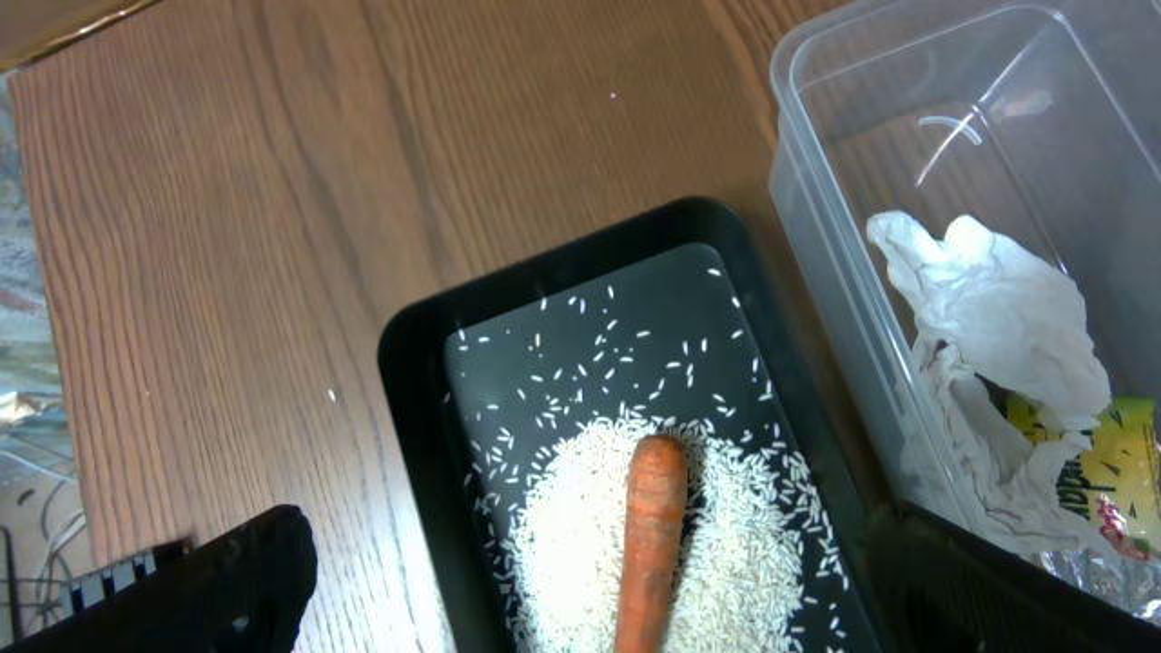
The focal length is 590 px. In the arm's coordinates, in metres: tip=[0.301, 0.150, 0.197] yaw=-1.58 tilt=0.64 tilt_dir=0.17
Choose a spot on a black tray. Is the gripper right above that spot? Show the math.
Black tray: pixel (409, 365)
Spot straight below the gripper: (632, 467)
Gap right in the image: about -0.114 m
Gap up in the image: about 0.048 m
Image right, in the arm's axes = (cos(yaw), sin(yaw)) = (cos(-1.58), sin(-1.58)) = (-0.009, -1.000)
Image up, in the arm's axes = (-sin(yaw), cos(yaw)) = (1.000, -0.009)
Move = gap right * image right + gap up * image up = -0.114 * (-0.009, -1.000) + 0.048 * (1.000, -0.009) = (0.049, 0.114) m
New position = tip + move = (0.301, 0.150) + (0.049, 0.114) = (0.350, 0.264) m
Distance to move = sqrt(0.049^2 + 0.114^2) = 0.124 m
Lined up (within 0.02 m)? 0.124 >= 0.02, so no
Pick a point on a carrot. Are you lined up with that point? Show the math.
Carrot: pixel (652, 517)
Spot straight below the gripper: (632, 467)
Gap right in the image: about 0.009 m
Gap up in the image: about -0.023 m
Image right, in the arm's axes = (cos(yaw), sin(yaw)) = (cos(-1.58), sin(-1.58)) = (-0.009, -1.000)
Image up, in the arm's axes = (-sin(yaw), cos(yaw)) = (1.000, -0.009)
Move = gap right * image right + gap up * image up = 0.009 * (-0.009, -1.000) + (-0.023) * (1.000, -0.009) = (-0.023, -0.009) m
New position = tip + move = (0.301, 0.150) + (-0.023, -0.009) = (0.278, 0.141) m
Distance to move = sqrt((-0.023)^2 + (-0.009)^2) = 0.025 m
Lined up (within 0.02 m)? 0.025 >= 0.02, so no
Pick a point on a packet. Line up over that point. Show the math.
Packet: pixel (1111, 476)
Spot straight below the gripper: (632, 467)
Gap right in the image: about 0.208 m
Gap up in the image: about -0.001 m
Image right, in the arm's axes = (cos(yaw), sin(yaw)) = (cos(-1.58), sin(-1.58)) = (-0.009, -1.000)
Image up, in the arm's axes = (-sin(yaw), cos(yaw)) = (1.000, -0.009)
Move = gap right * image right + gap up * image up = 0.208 * (-0.009, -1.000) + (-0.001) * (1.000, -0.009) = (-0.003, -0.208) m
New position = tip + move = (0.301, 0.150) + (-0.003, -0.208) = (0.298, -0.058) m
Distance to move = sqrt((-0.003)^2 + (-0.208)^2) = 0.208 m
Lined up before moving (within 0.02 m)? 0.208 >= 0.02, so no
